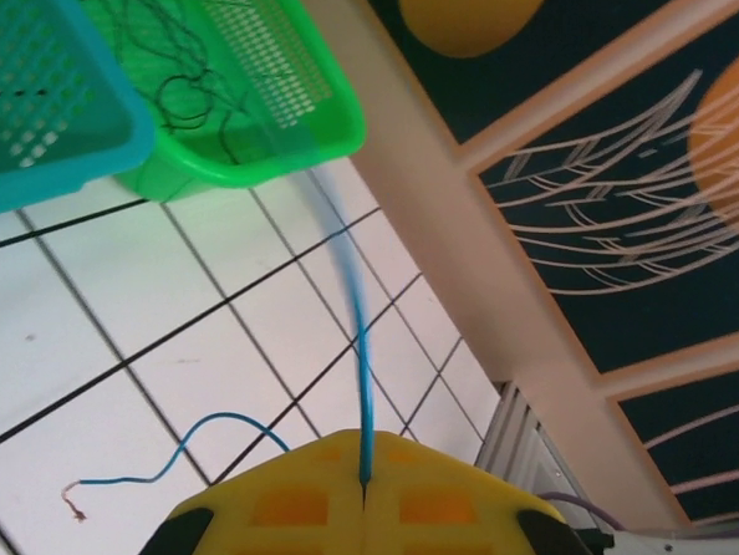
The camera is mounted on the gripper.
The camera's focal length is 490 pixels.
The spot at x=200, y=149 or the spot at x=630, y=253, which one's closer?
For the spot at x=630, y=253 versus the spot at x=200, y=149, closer to the camera is the spot at x=200, y=149.
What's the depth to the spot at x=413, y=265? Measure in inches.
The scene depth at the spot at x=413, y=265 is 25.2 in.
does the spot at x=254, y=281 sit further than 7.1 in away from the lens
yes
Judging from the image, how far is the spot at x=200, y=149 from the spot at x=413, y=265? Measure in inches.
Measured in 3D, the distance from the spot at x=200, y=149 to the spot at x=413, y=265 is 12.2 in.
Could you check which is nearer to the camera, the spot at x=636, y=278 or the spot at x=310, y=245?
Checking the spot at x=636, y=278 against the spot at x=310, y=245, the one with less depth is the spot at x=310, y=245.
